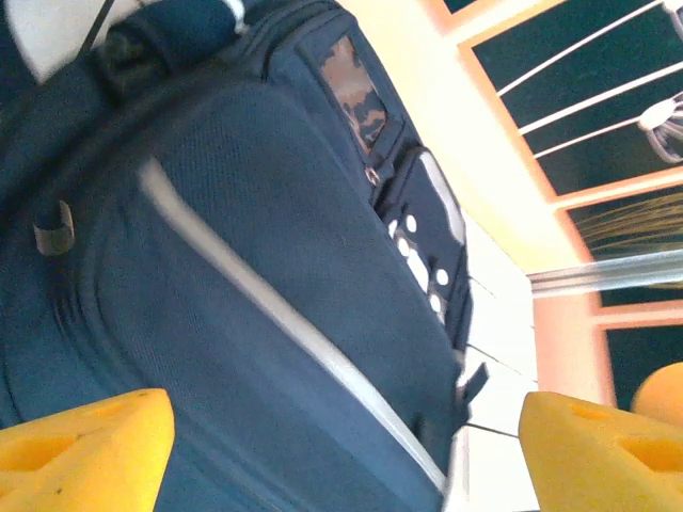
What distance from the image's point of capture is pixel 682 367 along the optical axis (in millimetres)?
693

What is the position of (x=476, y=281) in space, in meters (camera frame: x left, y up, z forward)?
(-0.201, -0.033, 0.620)

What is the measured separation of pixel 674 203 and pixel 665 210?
0.066 feet

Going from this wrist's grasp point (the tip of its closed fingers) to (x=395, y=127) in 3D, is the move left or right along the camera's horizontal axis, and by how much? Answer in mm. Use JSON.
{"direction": "right", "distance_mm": 50}

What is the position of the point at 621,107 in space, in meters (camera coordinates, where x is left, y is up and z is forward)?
(-0.317, 0.170, 0.470)

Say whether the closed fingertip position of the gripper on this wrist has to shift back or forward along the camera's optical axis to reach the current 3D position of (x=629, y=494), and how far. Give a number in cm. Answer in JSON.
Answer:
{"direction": "back", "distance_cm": 3.3}

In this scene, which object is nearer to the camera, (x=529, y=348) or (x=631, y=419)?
(x=631, y=419)

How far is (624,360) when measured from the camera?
744 mm

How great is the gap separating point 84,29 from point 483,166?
0.483 m

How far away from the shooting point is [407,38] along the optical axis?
0.417 meters

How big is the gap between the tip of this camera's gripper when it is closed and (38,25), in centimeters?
25.6

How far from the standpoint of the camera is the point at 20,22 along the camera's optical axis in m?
0.212

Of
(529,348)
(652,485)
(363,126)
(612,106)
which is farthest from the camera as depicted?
(529,348)

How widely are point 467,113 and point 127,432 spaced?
0.503 metres

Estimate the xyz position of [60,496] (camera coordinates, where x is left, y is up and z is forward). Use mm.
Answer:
(39, -33, 59)

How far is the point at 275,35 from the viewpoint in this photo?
10.50 inches

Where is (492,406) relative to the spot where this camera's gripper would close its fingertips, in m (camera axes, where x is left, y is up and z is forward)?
(-0.212, -0.172, 0.491)

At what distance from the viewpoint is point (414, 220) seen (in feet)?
1.218

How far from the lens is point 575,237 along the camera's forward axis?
72.3cm

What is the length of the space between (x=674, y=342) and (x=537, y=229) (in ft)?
0.999

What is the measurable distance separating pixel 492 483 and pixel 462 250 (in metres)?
0.323

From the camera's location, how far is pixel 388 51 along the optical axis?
0.430 metres

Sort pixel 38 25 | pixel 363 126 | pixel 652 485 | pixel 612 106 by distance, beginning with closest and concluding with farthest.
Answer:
pixel 652 485 < pixel 38 25 < pixel 363 126 < pixel 612 106

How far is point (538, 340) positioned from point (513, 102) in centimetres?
53.2

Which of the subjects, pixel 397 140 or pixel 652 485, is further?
pixel 397 140

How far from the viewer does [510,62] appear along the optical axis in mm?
433
